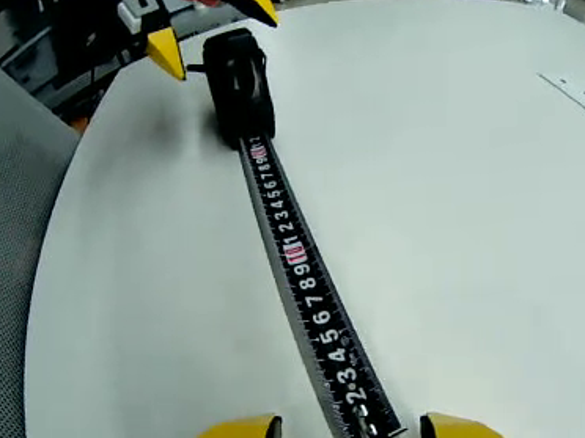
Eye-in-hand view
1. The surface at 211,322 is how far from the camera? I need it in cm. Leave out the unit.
17.3
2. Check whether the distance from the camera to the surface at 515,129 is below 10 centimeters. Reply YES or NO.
NO
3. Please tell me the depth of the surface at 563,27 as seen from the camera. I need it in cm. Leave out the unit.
49.5
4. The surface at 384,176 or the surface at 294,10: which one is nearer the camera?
surface at 384,176
